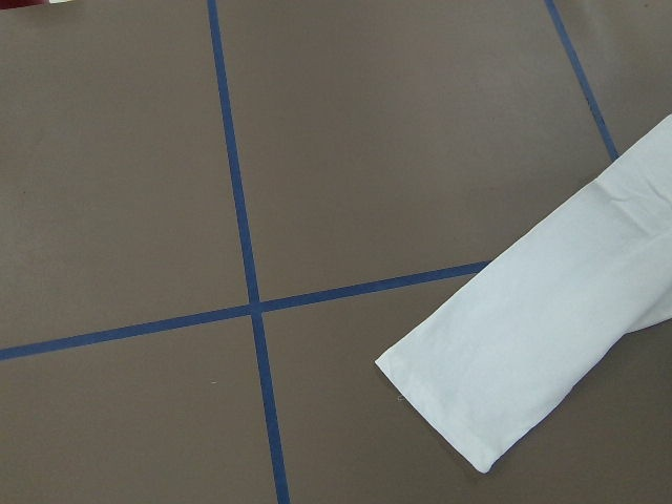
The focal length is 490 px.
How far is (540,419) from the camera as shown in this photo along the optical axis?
43.7 centimetres

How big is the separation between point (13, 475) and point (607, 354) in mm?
541

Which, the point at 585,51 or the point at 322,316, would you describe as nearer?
the point at 322,316

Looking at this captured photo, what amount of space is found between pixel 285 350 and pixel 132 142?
0.27 m

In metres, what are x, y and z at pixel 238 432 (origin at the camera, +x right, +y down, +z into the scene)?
(-0.086, 0.155, 0.428)

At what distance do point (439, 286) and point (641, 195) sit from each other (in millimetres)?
237

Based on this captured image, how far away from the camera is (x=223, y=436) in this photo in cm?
42.7

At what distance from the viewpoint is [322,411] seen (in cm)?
43.6

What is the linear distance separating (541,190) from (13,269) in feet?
1.75

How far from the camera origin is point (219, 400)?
17.18 inches

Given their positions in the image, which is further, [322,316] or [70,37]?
[70,37]

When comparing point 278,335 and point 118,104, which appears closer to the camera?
point 278,335

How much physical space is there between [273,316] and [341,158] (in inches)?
7.14

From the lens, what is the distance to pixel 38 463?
16.36 inches

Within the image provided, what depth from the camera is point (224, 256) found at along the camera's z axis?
0.48 m

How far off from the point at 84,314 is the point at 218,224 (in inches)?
5.89

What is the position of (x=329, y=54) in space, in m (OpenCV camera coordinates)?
(-0.008, -0.228, 0.555)

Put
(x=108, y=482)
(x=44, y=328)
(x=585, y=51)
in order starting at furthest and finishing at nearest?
(x=585, y=51), (x=44, y=328), (x=108, y=482)

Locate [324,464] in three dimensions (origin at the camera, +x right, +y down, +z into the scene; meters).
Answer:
(-0.010, 0.181, 0.422)

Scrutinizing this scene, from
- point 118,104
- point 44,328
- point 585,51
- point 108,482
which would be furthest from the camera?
point 585,51

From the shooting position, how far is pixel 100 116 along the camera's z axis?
0.52 meters

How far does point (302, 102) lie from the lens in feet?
1.75

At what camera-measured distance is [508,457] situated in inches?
16.88
